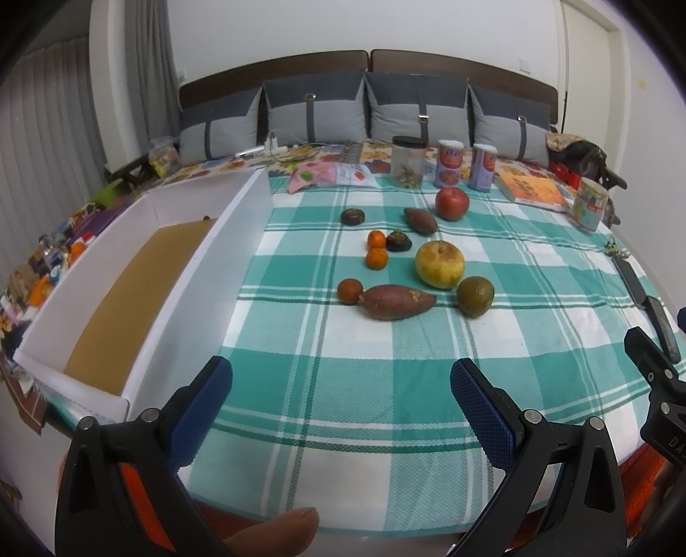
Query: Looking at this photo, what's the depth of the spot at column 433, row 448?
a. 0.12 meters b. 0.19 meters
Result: b
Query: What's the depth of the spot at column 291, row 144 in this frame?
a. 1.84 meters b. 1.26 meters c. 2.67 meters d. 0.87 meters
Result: b
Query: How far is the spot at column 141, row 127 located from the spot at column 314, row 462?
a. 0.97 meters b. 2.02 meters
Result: b
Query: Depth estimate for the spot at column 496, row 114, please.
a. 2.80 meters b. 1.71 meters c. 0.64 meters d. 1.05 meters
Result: d
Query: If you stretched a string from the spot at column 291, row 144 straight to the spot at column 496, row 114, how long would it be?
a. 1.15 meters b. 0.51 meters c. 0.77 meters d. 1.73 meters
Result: a
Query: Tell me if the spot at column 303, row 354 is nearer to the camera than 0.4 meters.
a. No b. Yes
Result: b
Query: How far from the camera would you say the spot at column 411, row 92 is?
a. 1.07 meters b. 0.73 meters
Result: a
